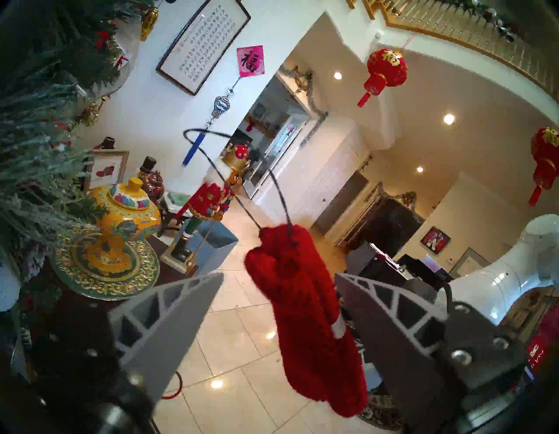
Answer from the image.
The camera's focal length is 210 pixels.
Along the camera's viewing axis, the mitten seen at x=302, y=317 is 0.09 m out.
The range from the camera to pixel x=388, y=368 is 0.07 m.
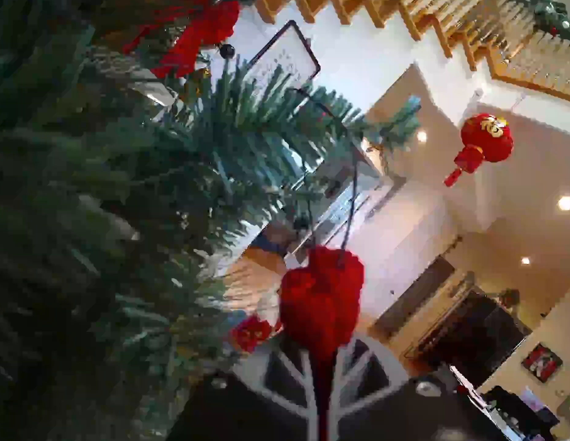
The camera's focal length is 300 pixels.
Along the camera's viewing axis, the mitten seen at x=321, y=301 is 0.10 m out.
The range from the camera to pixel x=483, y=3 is 1.89 m.
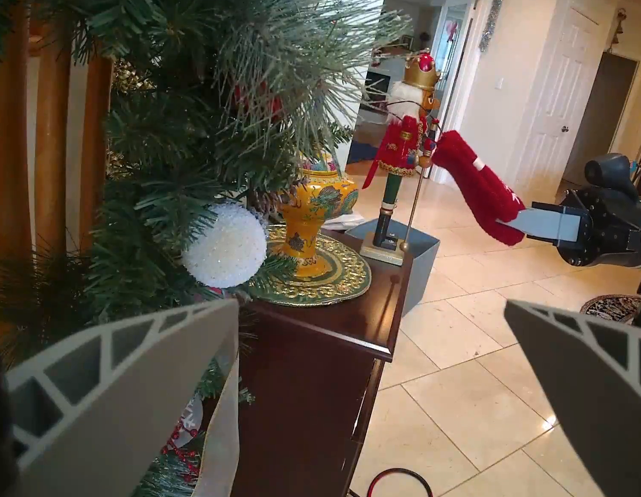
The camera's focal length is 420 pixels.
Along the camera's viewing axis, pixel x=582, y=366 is 0.07 m out.
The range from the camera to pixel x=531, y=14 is 3.19 m.
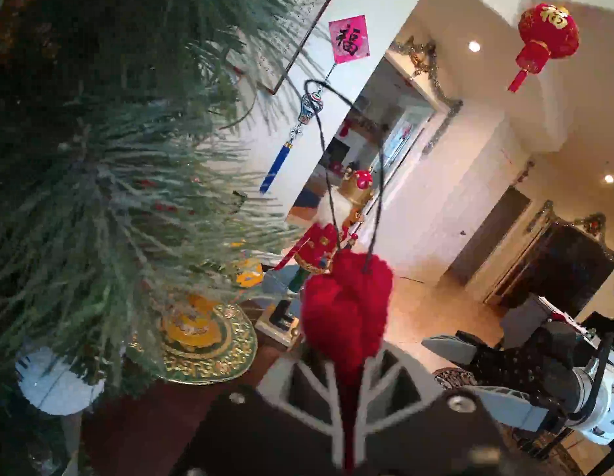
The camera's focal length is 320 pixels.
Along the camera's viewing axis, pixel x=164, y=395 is 0.42 m out.
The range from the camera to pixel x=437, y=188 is 3.63 m.
